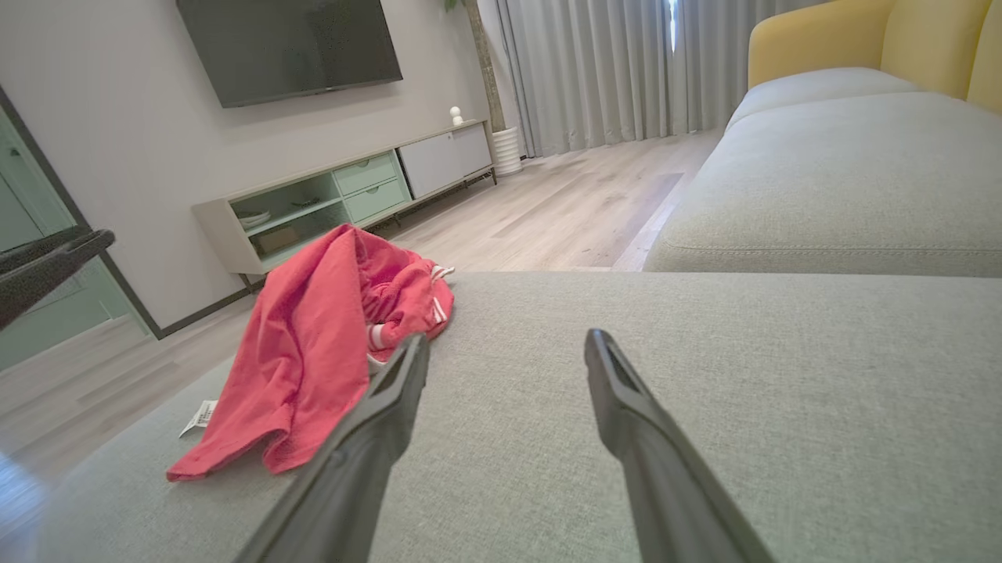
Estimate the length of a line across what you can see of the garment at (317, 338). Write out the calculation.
Actual size ≈ 28.2 cm
Edge pixels: (172, 480), (409, 250)
Apparent size = √((409 - 172)² + (480 - 250)²) = 330 px
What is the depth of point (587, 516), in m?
0.177
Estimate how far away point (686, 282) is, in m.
0.357
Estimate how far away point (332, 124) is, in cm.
228.7
